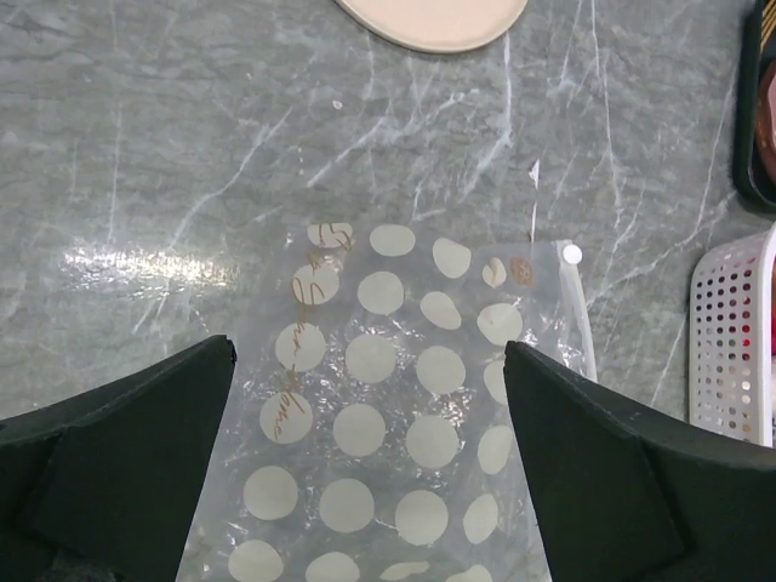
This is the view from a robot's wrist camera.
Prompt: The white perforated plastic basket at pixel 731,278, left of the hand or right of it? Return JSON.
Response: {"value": "right"}

